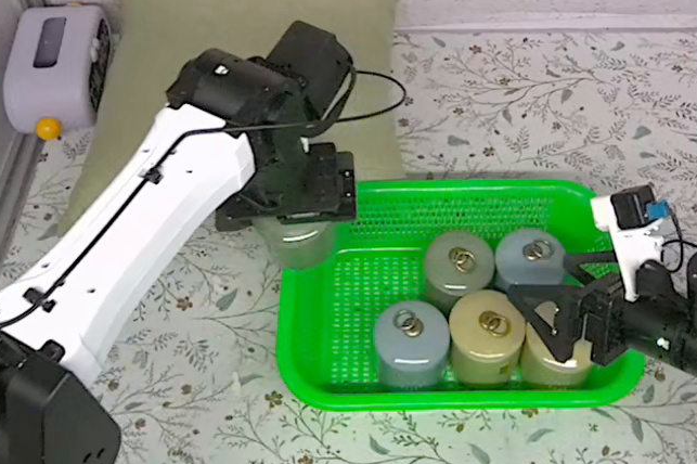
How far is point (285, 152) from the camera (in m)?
0.590
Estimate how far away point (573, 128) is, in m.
1.130
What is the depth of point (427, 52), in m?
1.224
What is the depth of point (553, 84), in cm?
118.8
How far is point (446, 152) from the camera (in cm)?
110.5
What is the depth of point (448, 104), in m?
1.162
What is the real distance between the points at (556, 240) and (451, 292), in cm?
13.4
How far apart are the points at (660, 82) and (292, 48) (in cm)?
72.6
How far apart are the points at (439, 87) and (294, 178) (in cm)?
54.6
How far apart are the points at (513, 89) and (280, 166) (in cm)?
61.2
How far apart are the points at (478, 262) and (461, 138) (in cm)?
26.8
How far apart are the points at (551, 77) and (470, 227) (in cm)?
28.1
